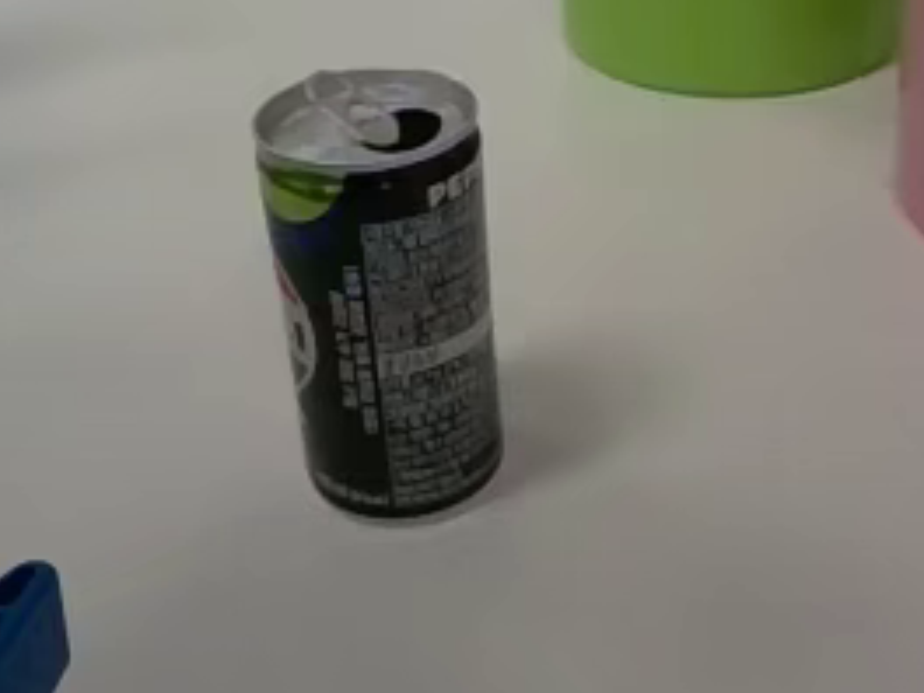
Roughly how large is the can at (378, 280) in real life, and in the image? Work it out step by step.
True size: about 11.1 cm
Edges: (363, 70), (395, 517)
Size in the image = sqrt((395 - 363)^2 + (517 - 70)^2) = 448 px
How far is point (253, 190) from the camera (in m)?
0.510
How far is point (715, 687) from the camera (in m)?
0.299
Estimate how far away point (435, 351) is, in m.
0.325
